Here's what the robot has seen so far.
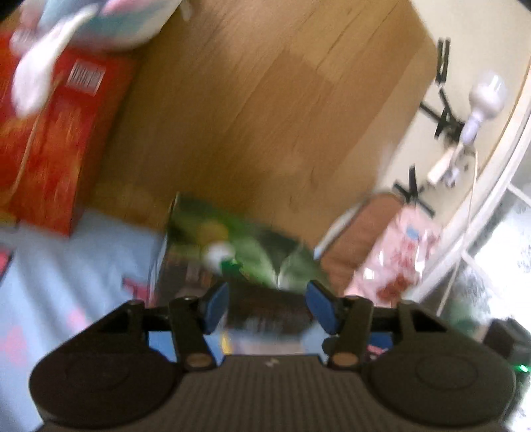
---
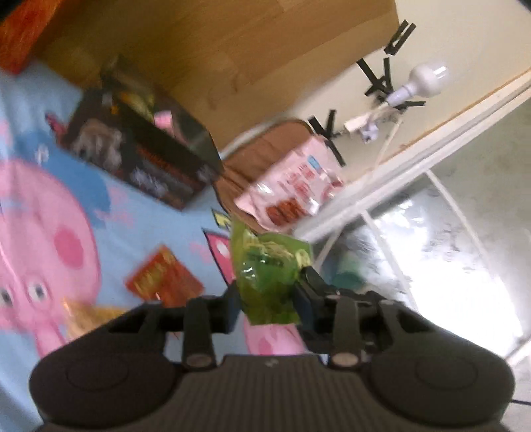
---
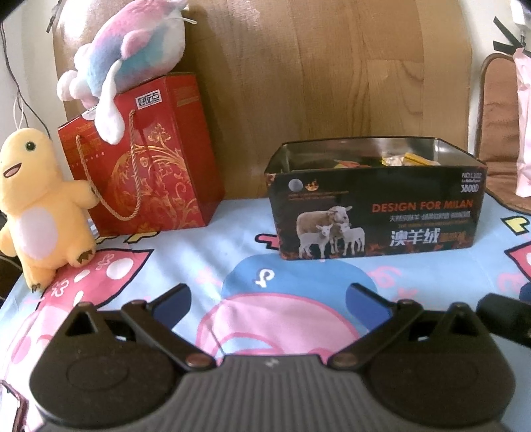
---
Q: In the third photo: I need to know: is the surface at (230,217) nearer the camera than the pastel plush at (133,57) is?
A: No.
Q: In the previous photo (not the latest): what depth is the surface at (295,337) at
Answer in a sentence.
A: From the lens, the surface at (295,337) is about 40.1 centimetres away.
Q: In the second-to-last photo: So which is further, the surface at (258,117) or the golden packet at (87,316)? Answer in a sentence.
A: Ranking the surface at (258,117) and the golden packet at (87,316) by depth, the farther comes out as the surface at (258,117).
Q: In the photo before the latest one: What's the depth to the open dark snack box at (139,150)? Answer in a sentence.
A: The distance between the lens and the open dark snack box at (139,150) is 22.3 centimetres.
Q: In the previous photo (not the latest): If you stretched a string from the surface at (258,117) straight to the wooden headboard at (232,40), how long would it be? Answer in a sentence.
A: The straight-line distance between the surface at (258,117) and the wooden headboard at (232,40) is 17.0 centimetres.
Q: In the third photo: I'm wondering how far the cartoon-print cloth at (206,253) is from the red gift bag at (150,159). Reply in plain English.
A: Straight-line distance, the red gift bag at (150,159) to the cartoon-print cloth at (206,253): 13.2 centimetres.
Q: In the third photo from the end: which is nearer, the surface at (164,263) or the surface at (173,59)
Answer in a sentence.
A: When the surface at (164,263) and the surface at (173,59) are compared by distance to the camera, the closer is the surface at (164,263).
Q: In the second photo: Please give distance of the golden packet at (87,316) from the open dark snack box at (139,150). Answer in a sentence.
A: Measured in 3D, the distance from the golden packet at (87,316) to the open dark snack box at (139,150) is 17.1 centimetres.
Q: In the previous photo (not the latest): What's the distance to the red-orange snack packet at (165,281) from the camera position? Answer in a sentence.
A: The depth of the red-orange snack packet at (165,281) is 22.8 centimetres.
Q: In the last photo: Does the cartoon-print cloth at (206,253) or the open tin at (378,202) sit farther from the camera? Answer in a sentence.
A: Measured from the camera, the farther of the cartoon-print cloth at (206,253) and the open tin at (378,202) is the cartoon-print cloth.
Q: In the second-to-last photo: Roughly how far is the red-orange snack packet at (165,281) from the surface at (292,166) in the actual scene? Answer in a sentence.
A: The surface at (292,166) lies at a distance from the red-orange snack packet at (165,281) of about 35.3 centimetres.
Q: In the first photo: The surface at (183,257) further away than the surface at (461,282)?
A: No.
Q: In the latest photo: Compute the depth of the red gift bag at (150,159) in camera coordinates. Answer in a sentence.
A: The camera is separated from the red gift bag at (150,159) by 26.1 centimetres.
